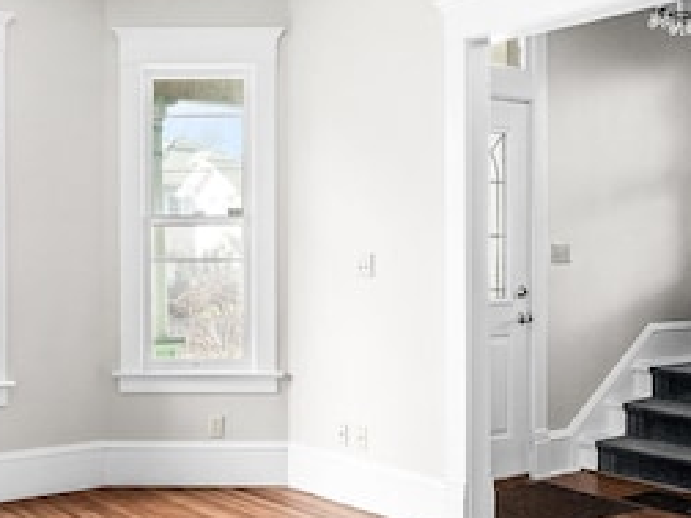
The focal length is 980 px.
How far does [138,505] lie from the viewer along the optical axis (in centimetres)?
494

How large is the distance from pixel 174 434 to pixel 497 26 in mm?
2725

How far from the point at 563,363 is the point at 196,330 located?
225 cm

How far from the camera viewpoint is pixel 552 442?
240 inches

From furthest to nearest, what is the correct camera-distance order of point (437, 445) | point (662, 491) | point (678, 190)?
point (678, 190), point (662, 491), point (437, 445)

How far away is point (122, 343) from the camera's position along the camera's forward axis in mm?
5338

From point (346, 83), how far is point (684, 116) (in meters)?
2.67

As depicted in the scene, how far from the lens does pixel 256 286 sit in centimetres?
547

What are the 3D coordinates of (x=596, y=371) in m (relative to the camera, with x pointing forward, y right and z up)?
(6.36, 1.50, -0.70)

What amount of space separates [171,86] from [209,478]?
2207 mm

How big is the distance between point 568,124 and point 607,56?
1.77 ft

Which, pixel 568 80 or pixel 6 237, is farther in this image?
pixel 568 80

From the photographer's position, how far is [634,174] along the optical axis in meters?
6.51

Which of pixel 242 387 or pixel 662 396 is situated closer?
pixel 242 387

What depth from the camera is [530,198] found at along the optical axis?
6.00 metres

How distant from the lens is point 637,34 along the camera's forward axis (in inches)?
257

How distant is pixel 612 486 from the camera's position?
579 cm

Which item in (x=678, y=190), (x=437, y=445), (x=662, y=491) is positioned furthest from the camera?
(x=678, y=190)

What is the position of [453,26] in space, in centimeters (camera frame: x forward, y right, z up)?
(458, 46, 104)

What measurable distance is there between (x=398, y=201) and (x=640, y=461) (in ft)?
7.52

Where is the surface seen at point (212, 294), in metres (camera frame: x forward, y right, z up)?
(5.48, -0.76, -0.20)

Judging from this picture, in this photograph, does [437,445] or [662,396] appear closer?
[437,445]

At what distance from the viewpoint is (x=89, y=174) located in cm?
531
